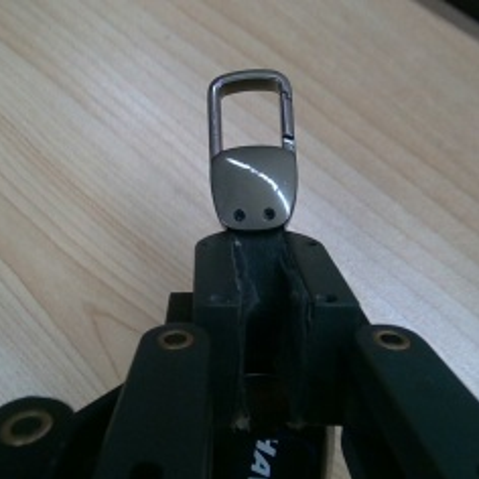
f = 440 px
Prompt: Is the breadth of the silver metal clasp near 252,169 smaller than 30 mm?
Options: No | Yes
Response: Yes

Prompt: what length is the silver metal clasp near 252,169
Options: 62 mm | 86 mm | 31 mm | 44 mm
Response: 31 mm

